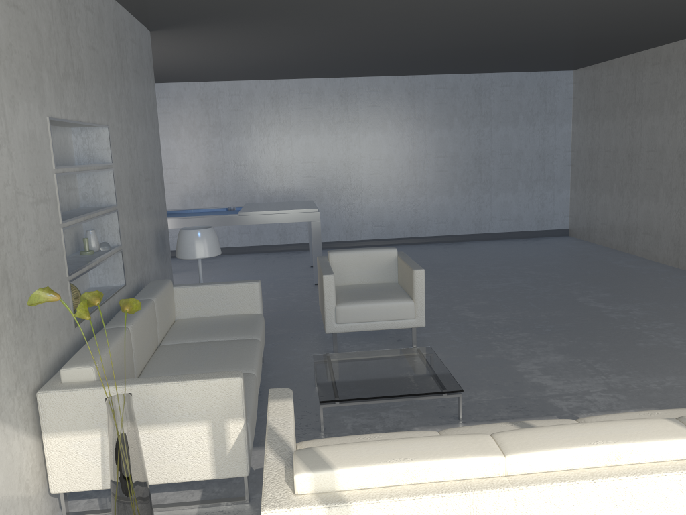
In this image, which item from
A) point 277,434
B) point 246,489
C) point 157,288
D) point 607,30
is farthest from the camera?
point 607,30

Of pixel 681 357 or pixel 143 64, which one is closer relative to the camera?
pixel 681 357

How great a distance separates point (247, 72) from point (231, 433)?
612 cm

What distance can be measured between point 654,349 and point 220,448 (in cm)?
323

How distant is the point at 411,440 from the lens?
168 centimetres

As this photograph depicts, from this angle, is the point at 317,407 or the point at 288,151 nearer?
the point at 317,407

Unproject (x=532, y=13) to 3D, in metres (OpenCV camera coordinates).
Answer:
(1.53, -1.98, 4.81)

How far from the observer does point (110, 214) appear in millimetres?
3667

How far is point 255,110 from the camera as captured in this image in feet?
28.1

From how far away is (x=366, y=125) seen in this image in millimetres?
8742

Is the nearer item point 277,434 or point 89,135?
point 277,434

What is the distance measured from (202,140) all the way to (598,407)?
676cm

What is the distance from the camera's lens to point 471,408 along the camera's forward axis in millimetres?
3373

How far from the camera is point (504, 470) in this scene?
1.61m

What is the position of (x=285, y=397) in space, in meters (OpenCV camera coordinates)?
(-0.21, 0.51, 2.17)

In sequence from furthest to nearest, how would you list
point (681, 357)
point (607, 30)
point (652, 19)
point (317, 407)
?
point (607, 30) → point (652, 19) → point (681, 357) → point (317, 407)

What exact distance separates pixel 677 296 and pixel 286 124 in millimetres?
5511

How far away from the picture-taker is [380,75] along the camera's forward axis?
852cm

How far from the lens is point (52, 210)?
2.66 m

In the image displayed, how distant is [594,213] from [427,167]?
2.49m

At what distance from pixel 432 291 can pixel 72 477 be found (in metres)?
4.28

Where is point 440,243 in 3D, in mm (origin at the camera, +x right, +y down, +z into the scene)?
(1501, -222, 9148)

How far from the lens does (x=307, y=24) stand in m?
4.89
